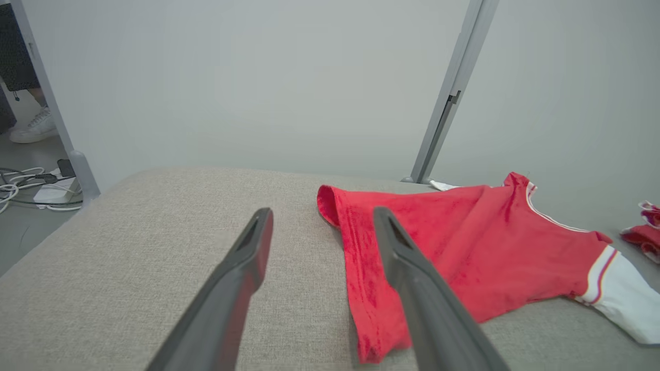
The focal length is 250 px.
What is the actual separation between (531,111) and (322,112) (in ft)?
1.921

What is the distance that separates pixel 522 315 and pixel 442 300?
0.836ft

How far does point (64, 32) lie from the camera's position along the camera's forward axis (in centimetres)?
51.2

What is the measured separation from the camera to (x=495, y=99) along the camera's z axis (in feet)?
2.185

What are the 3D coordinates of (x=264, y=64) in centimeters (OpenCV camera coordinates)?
(-15.5, -31.2, 58.3)

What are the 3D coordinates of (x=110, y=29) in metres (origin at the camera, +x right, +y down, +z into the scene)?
(-0.481, -0.368, 0.519)

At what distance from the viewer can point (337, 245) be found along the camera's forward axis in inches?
11.47

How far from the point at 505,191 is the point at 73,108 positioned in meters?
0.977

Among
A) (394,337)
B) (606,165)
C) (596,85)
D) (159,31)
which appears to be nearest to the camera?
(394,337)

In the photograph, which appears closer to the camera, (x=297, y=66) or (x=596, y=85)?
(x=297, y=66)

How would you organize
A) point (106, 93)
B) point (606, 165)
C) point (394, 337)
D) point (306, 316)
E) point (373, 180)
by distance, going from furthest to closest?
point (606, 165) → point (106, 93) → point (373, 180) → point (306, 316) → point (394, 337)

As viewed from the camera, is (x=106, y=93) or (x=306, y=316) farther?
(x=106, y=93)

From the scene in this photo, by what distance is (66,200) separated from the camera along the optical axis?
2.825 ft

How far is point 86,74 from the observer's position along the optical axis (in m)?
0.562

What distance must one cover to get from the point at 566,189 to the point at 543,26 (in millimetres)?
554

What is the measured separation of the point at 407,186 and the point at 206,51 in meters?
0.533

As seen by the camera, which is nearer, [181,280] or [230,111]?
[181,280]

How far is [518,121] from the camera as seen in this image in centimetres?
70.1

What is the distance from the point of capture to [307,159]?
0.721 metres

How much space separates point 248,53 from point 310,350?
0.609m

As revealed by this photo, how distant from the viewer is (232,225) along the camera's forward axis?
301 millimetres

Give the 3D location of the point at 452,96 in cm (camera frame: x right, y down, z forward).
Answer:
(32.3, -26.8, 66.3)

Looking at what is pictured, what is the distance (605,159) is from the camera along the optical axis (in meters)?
0.777
